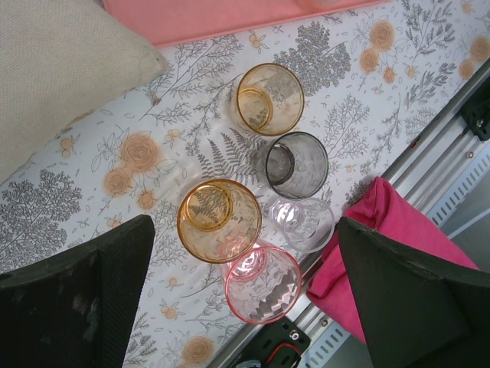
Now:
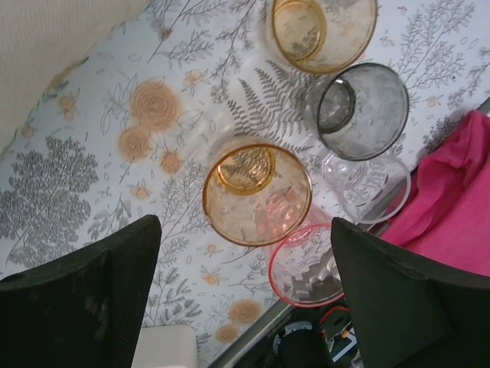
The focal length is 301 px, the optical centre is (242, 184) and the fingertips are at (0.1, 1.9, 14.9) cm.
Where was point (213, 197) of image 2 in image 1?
[182, 225]
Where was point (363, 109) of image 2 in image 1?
[299, 168]
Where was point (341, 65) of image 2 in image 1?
[281, 131]
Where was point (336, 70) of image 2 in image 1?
[279, 134]
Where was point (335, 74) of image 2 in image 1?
[278, 137]
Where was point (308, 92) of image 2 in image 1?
[259, 152]
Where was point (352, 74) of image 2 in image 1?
[291, 142]
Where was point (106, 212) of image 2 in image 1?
[81, 241]
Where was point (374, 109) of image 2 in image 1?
[307, 167]
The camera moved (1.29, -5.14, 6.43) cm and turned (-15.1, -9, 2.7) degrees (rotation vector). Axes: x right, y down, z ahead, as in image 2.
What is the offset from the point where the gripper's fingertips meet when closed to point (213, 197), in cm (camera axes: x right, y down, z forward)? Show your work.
In image 1: (182, 225)
Lens distortion: small
Corrected for the turn = (182, 225) rotated by (15.1, 9, -2.7) degrees = (230, 147)
Disparity in y = 147 - 197 = -50 px
Pixels from centre = 147 - 184 = -37 px
Depth = (focal length * move down - pixels from centre * move ahead) / disparity = (301 * (-5.14) - (-37) * 6.43) / (-50) = (-1547.14 - (-237.91)) / (-50) = -1309.23 / (-50) = 26.2 cm
Right of the camera = (x - centre x) * depth / focal length = (213 - 242) * 26.2 / 301 = -2.5 cm
Down from the camera = (y - centre y) * depth / focal length = (197 - 184) * 26.2 / 301 = 1.1 cm
Offset = (right, down, depth) - fingertips = (-2.5, 1.1, 26.2) - (0.1, 1.9, 14.9) = (-2.6, -0.8, 11.3) cm
Would closing now pinch that exact spot? no
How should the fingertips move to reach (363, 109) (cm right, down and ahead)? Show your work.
In image 1: (299, 168)
Lens distortion: small
Corrected for the turn = (299, 168) rotated by (15.1, 9, -2.7) degrees = (352, 78)
Disparity in y = 78 - 109 = -31 px
Pixels from centre = 78 - 184 = -106 px
Depth = (focal length * move down - pixels from centre * move ahead) / disparity = (301 * (-5.14) - (-106) * 6.43) / (-31) = (-1547.14 - (-681.58)) / (-31) = -865.56 / (-31) = 27.9 cm
Right of the camera: about 11.4 cm
Down from the camera: about -7.1 cm
Offset = (right, down, depth) - fingertips = (11.4, -7.1, 27.9) - (0.1, 1.9, 14.9) = (11.3, -9.0, 13.0) cm
Would closing now pinch that exact spot? no
